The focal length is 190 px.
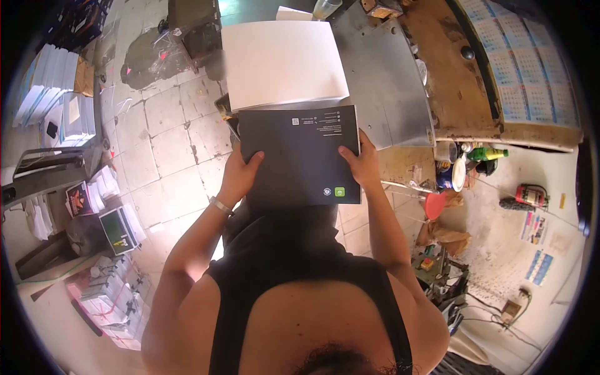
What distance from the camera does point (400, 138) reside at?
529 mm

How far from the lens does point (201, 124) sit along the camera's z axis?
3.481ft

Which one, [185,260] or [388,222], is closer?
[185,260]

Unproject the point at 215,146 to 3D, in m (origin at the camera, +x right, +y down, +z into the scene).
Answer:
(-0.494, -0.259, 1.120)

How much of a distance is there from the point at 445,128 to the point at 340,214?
112.5 centimetres

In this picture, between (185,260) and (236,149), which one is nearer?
(185,260)

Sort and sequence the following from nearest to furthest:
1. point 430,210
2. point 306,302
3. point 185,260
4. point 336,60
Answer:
1. point 306,302
2. point 185,260
3. point 336,60
4. point 430,210

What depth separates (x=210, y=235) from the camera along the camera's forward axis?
0.35m

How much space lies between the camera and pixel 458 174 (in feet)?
1.40

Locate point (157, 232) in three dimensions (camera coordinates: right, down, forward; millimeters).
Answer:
(-895, 292, 1003)

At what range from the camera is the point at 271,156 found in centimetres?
45.2

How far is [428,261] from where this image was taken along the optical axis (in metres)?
1.03

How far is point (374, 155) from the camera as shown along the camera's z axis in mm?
412

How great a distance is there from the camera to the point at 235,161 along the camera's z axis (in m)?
0.40

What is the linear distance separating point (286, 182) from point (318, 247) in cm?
18.5

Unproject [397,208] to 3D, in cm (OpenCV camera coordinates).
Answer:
(90.5, 17.9, 154.1)

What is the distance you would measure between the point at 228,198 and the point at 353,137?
31.8 centimetres

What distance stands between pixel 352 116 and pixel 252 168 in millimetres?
266

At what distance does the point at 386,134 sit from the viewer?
559 mm

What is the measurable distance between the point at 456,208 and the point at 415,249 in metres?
0.64

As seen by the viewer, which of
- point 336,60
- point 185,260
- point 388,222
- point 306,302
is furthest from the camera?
point 336,60

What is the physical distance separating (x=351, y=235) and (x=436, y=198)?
74.7cm

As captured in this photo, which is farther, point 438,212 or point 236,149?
point 438,212
